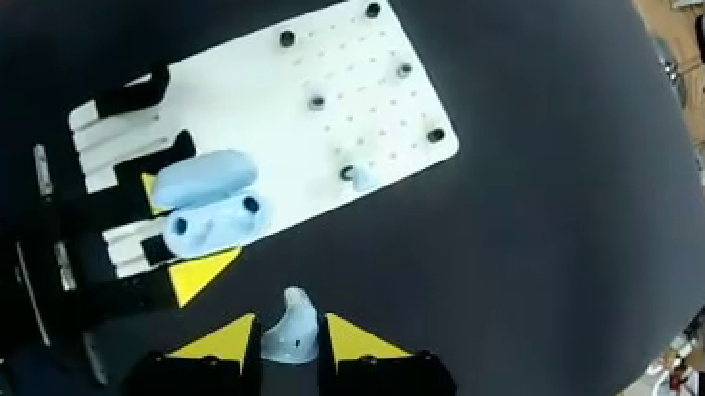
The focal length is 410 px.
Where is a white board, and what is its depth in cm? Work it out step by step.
Position in the image: (246, 95)
Edge pixels: (226, 43), (295, 223)
Apparent size = √((295 − 226)² + (223 − 43)²) = 193 px
True size ≈ 15.8 cm
Distance from the camera = focal length × true size ÷ apparent size = 410 × 15.8 ÷ 193 = 33.6 cm
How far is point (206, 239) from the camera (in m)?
0.178
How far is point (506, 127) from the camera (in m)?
0.334
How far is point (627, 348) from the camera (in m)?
0.312
